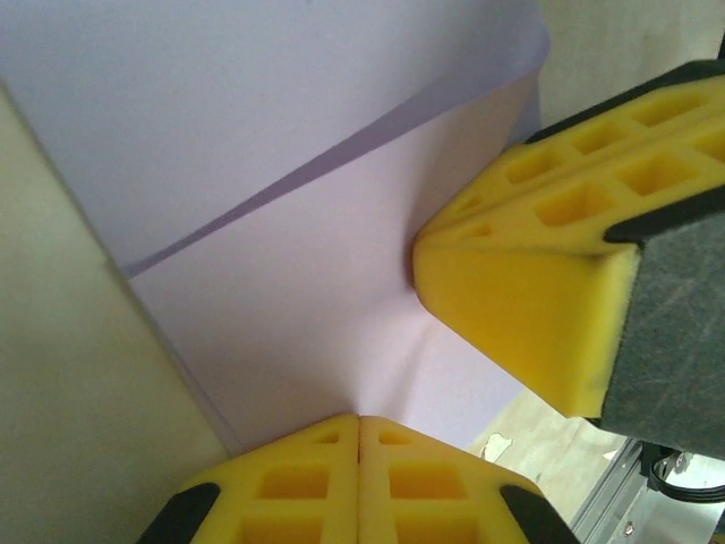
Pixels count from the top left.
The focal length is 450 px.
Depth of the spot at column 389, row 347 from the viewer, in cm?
10 cm
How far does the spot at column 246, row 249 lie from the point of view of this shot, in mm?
69 mm
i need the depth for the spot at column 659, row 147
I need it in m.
0.07 m
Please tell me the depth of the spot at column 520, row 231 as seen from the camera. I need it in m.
0.07 m
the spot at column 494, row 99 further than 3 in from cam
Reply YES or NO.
YES
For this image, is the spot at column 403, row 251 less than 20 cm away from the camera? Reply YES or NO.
YES
